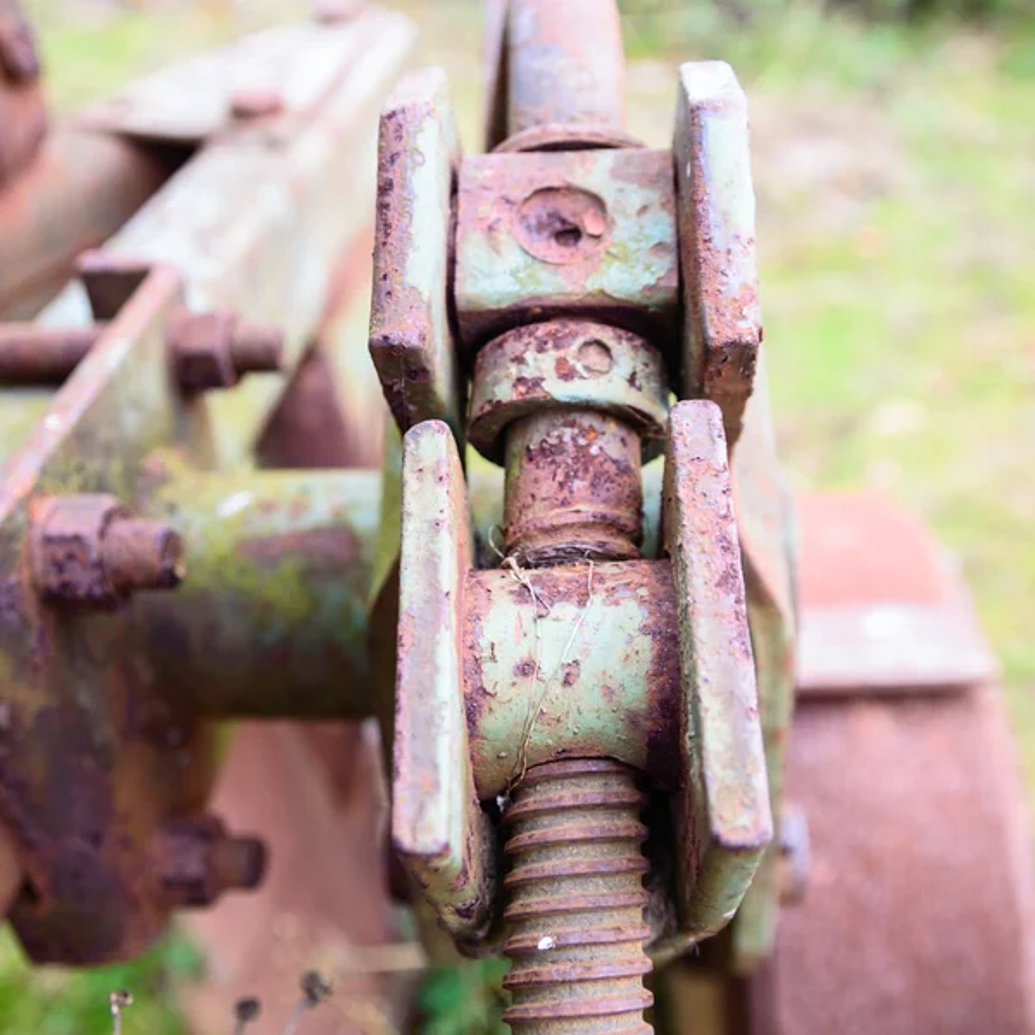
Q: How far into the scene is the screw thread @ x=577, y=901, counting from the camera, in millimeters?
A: ~367 millimeters
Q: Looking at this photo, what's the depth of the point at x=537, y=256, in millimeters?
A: ~411 millimeters
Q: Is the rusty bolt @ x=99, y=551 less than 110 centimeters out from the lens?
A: yep
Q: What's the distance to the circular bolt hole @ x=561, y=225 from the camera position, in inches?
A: ~16.3 inches
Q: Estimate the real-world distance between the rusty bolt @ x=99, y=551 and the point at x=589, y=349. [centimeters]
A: ~12.4 centimeters
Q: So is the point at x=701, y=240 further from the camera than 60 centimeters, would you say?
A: nope
